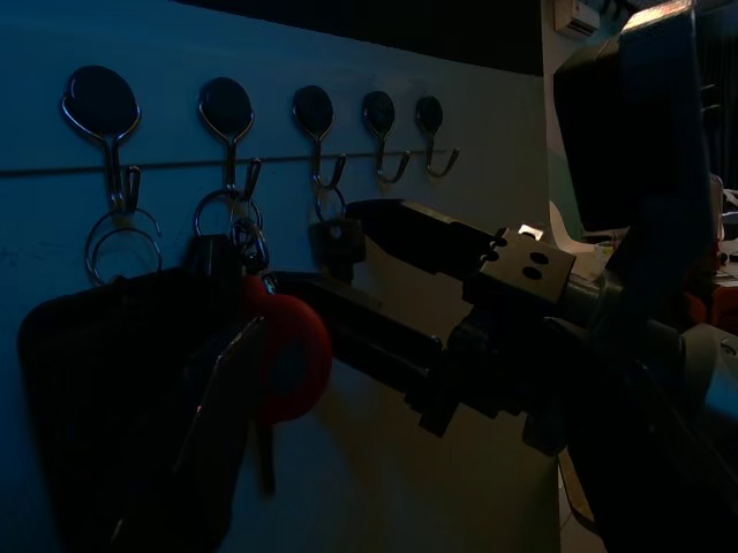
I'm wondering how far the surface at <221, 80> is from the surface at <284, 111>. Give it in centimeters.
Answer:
Measured in 3D, the distance from the surface at <284, 111> to the surface at <221, 80> is 2.9 centimeters.
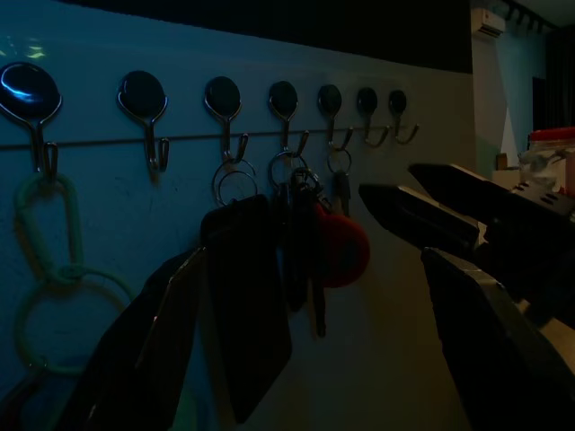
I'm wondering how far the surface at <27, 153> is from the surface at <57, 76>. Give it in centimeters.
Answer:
Measured in 3D, the distance from the surface at <57, 76> to the surface at <27, 153> is 3.0 centimeters.
